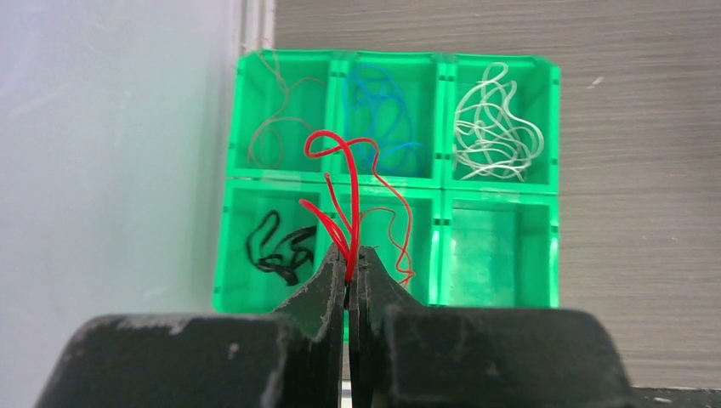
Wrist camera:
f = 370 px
In this image, is the spot at pixel (x=65, y=77) over 5 inches away from the camera?
A) Yes
B) No
A) Yes
Which is at a greater distance from the camera, the spot at pixel (x=576, y=95) or the spot at pixel (x=529, y=206)?
A) the spot at pixel (x=576, y=95)
B) the spot at pixel (x=529, y=206)
A) the spot at pixel (x=576, y=95)
What depth does the camera see the spot at pixel (x=48, y=320) at?
A) 4.9 inches
B) 1.1 inches
C) 10.4 inches
D) 2.3 inches
C) 10.4 inches
What's the distance to the spot at pixel (x=460, y=27) from the camera position?
A) 76.1 inches
B) 19.5 inches
C) 48.3 inches
D) 30.7 inches
B) 19.5 inches
Along the viewing direction, how far away is the spot at pixel (x=581, y=29)?
A) 10.2 inches
B) 18.9 inches
B) 18.9 inches
Let me know the depth of the spot at pixel (x=684, y=78).
A) 18.2 inches
B) 10.4 inches
C) 3.4 inches
D) 6.0 inches
A) 18.2 inches
